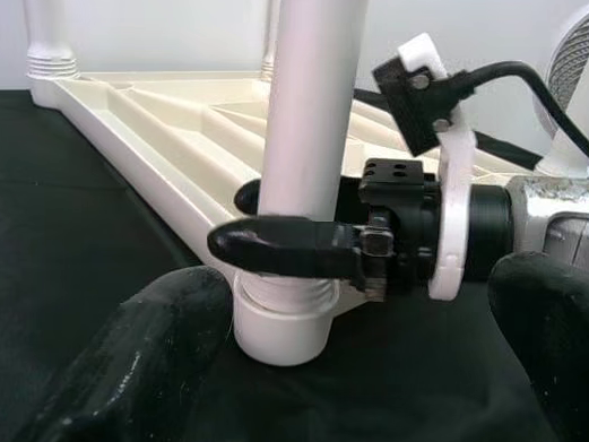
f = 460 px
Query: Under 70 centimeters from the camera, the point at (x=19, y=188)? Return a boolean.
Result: True
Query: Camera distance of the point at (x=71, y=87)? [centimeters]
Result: Around 45.9 centimeters
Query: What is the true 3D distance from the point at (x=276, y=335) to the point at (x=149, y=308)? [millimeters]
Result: Around 130 millimeters
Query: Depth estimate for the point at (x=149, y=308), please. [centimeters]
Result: Around 7.5 centimeters
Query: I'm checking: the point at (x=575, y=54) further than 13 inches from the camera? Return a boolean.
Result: True
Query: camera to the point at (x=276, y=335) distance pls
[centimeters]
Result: Around 19.8 centimeters
